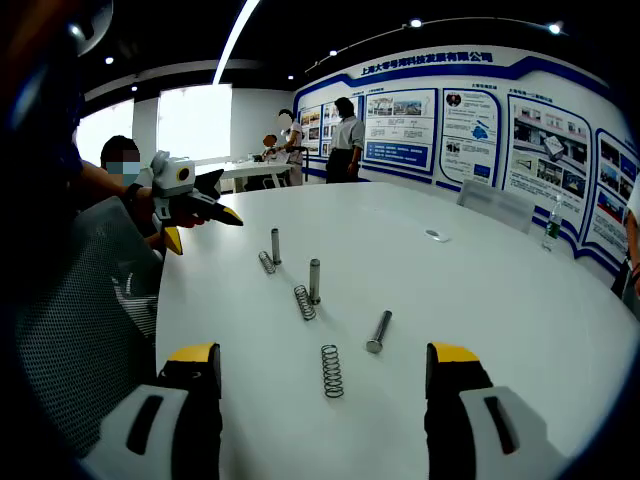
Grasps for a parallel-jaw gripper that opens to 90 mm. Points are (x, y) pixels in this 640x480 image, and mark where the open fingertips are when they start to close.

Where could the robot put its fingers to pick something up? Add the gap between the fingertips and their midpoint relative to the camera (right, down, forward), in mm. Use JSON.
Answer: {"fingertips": [[304, 272], [323, 297]], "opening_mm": 53, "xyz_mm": [-12, 43, 244]}

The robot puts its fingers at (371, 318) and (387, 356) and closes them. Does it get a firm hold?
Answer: No

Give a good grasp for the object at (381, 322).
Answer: [[366, 326], [394, 336]]

